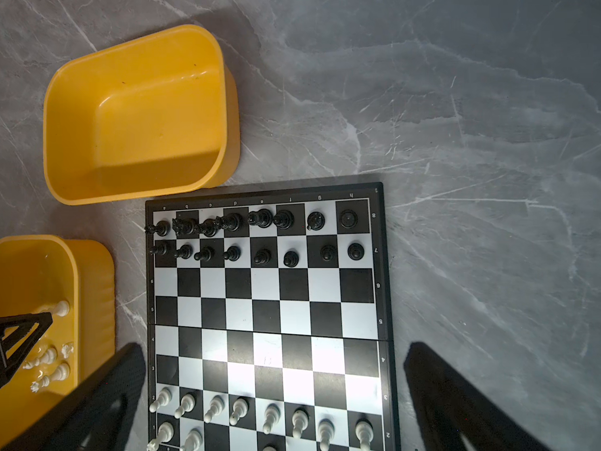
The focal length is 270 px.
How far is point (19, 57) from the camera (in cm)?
45.2
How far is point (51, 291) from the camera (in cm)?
40.0
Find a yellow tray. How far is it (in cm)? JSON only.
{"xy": [141, 118], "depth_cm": 36.8}
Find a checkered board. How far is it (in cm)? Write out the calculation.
Location: (268, 334)
Edge pixels: (148, 331), (390, 316)
Span in pixels = sqrt((390 - 148)**2 + (331 - 316)**2) = 242 px
True span ~ 27.7 cm
Distance = focal length * true span / span in pixels = 270 * 27.7 / 242 = 30.9 cm
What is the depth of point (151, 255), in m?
0.34
